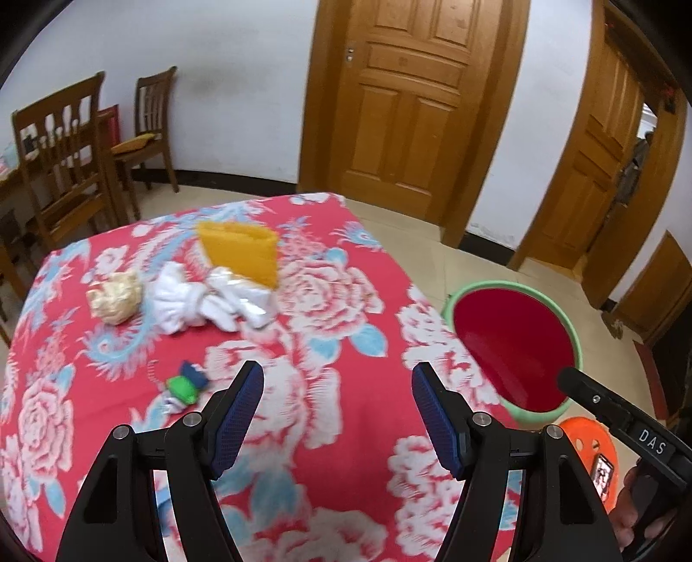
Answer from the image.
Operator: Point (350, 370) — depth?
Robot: 8.9 inches
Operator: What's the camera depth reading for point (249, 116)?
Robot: 48.0 inches
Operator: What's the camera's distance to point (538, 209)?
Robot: 43.5 inches
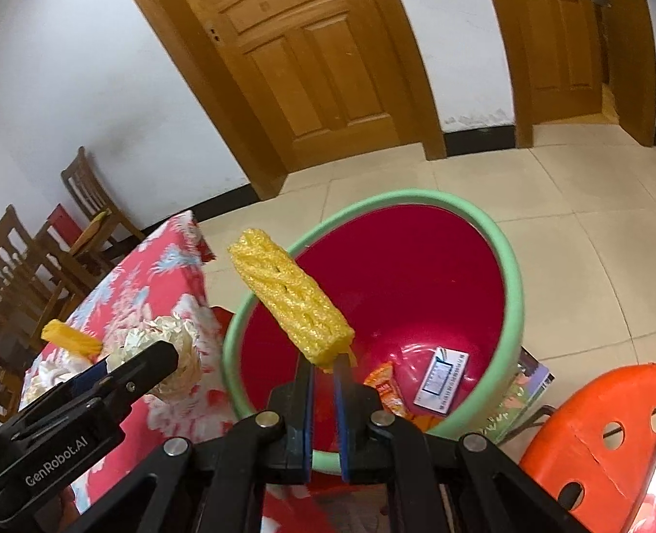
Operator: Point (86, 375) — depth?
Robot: 5.5 inches
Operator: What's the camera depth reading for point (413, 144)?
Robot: 55.7 inches
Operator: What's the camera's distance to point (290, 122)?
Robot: 56.6 inches
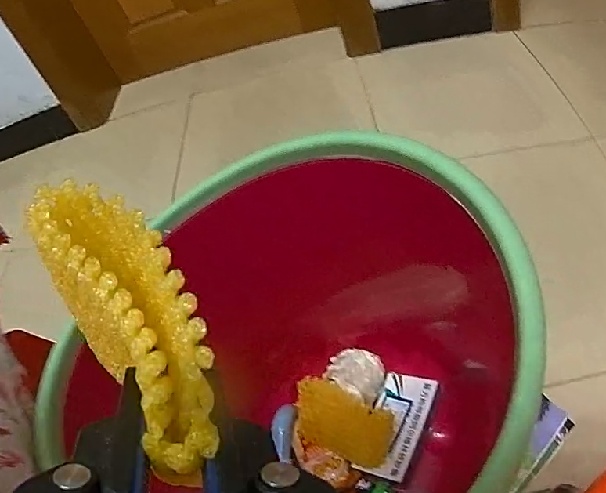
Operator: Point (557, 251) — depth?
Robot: 31.3 inches
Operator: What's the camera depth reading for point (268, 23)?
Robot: 55.4 inches
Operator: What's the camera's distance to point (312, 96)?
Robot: 48.0 inches
